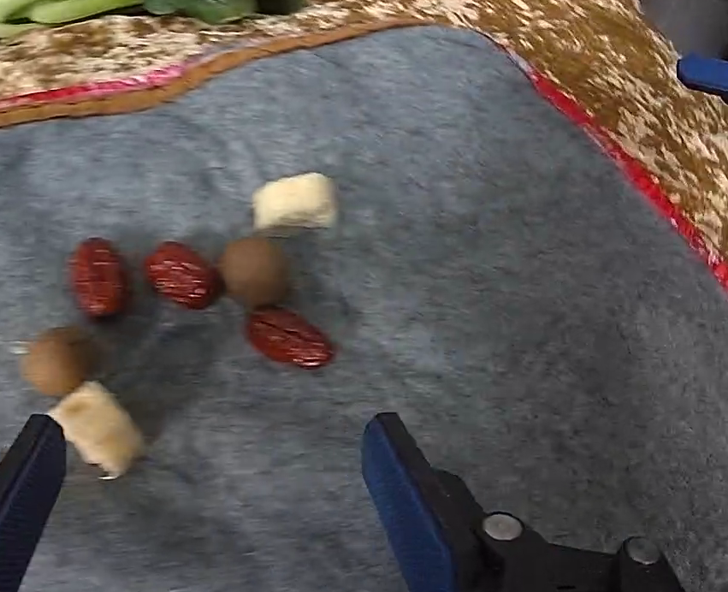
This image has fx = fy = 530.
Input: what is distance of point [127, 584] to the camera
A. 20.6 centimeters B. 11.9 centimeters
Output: B. 11.9 centimeters
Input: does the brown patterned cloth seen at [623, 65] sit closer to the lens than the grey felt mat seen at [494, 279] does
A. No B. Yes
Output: A. No
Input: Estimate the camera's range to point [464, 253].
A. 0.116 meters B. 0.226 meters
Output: B. 0.226 meters
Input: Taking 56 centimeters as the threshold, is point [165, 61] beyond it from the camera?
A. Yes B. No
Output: B. No
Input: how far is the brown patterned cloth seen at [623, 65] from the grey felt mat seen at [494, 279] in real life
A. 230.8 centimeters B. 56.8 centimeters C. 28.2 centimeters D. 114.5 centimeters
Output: C. 28.2 centimeters
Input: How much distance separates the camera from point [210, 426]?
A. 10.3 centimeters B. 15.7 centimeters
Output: B. 15.7 centimeters
